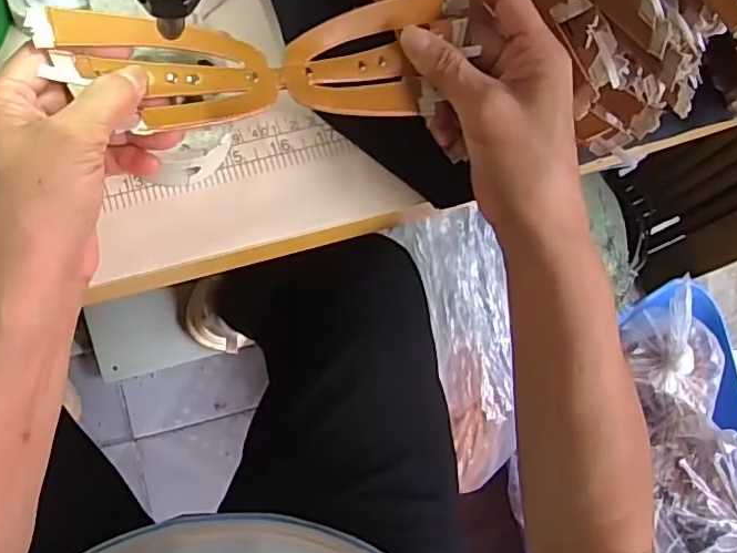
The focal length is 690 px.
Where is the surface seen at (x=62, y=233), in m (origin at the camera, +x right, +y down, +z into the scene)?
(-0.110, -0.016, 0.229)

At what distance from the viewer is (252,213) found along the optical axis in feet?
1.072

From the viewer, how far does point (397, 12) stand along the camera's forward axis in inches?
12.38

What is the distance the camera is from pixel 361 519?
0.484 meters

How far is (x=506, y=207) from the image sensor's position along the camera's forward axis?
30.5 centimetres

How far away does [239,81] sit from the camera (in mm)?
289

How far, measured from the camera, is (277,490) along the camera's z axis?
0.518m

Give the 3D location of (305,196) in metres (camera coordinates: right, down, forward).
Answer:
(-0.031, -0.039, 0.338)

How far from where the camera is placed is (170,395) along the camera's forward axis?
1.004 meters

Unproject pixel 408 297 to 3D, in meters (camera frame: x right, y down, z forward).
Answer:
(0.034, 0.017, 0.572)

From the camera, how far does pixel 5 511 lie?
0.816 ft

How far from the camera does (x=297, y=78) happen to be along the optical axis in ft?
0.968
